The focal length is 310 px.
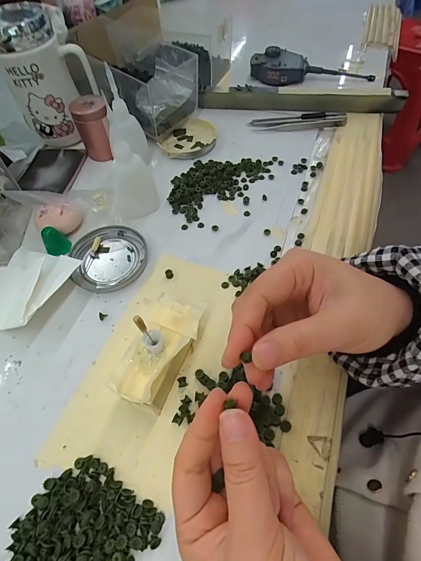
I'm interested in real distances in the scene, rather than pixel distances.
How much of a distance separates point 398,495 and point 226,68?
592mm

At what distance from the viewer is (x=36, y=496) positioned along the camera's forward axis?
0.700ft

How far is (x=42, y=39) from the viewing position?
1.172ft

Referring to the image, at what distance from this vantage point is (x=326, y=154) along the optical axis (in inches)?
15.65

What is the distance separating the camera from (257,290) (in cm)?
17.7

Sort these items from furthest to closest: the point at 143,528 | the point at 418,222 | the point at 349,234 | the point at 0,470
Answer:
1. the point at 418,222
2. the point at 349,234
3. the point at 0,470
4. the point at 143,528

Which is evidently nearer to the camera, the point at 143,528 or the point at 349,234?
the point at 143,528

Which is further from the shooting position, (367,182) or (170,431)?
(367,182)

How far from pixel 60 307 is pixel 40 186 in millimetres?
178

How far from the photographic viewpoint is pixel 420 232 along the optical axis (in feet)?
4.82

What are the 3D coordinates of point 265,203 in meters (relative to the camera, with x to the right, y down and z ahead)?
(0.062, -0.088, 0.356)

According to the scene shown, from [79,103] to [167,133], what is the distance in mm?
110

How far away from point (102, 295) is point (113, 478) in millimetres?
153

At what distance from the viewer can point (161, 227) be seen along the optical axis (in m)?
0.34

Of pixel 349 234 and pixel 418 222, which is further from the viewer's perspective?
pixel 418 222

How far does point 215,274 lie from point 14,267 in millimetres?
202

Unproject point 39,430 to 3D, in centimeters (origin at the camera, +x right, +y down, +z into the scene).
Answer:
(-13.0, 11.4, 23.8)

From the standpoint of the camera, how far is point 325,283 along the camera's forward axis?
0.19 metres

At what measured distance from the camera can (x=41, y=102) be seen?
0.38 metres

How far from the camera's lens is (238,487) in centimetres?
14.3

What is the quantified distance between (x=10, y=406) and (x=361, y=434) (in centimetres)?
30.6

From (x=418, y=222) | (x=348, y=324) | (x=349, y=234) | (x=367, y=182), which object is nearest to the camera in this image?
(x=348, y=324)

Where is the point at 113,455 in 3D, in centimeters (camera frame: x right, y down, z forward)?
(-7.0, 12.7, 22.6)
